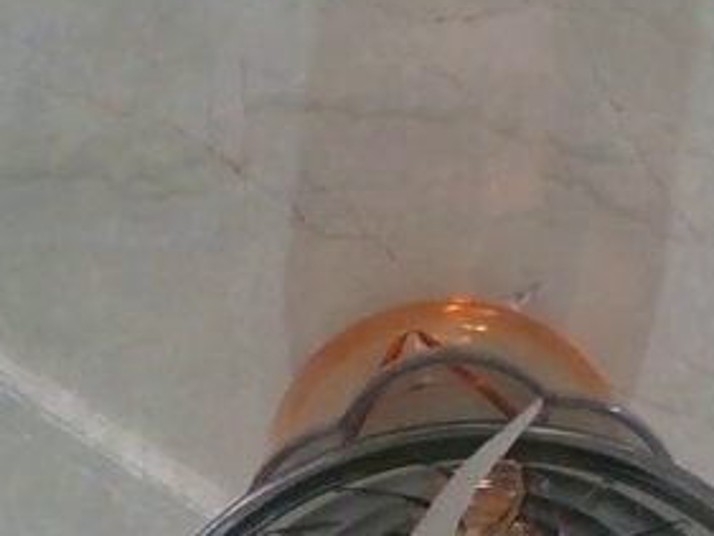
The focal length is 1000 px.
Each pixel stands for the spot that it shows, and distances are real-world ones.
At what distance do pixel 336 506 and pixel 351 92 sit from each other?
0.547 feet

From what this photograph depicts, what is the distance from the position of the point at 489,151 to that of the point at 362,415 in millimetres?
111

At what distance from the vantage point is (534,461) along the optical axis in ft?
0.43

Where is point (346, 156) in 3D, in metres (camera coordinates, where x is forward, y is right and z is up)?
(0.287, -0.002, 0.031)

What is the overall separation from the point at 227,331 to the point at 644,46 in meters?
0.14

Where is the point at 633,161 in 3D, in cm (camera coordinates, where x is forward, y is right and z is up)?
(28.1, 7.9, 3.0)

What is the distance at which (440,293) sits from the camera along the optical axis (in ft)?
0.95

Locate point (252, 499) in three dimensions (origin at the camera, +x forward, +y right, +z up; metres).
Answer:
(0.135, -0.014, -0.031)

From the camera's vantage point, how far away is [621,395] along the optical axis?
0.29m

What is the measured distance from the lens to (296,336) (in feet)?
0.96

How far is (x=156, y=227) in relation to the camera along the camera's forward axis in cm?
29.3

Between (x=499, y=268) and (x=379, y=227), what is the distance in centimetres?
3.6

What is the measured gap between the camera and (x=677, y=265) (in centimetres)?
28.3

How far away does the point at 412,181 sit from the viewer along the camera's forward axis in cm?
28.6

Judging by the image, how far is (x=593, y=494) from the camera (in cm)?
14.2

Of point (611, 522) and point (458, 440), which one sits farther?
point (611, 522)

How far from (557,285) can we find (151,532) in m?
0.14

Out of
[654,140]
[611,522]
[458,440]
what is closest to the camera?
[458,440]

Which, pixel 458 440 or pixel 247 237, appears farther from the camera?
pixel 247 237

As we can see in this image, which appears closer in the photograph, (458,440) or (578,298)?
(458,440)

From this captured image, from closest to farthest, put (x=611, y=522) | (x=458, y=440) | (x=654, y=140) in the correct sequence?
(x=458, y=440) < (x=611, y=522) < (x=654, y=140)

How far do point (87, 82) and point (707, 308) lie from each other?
0.19 metres

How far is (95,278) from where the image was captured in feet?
0.97
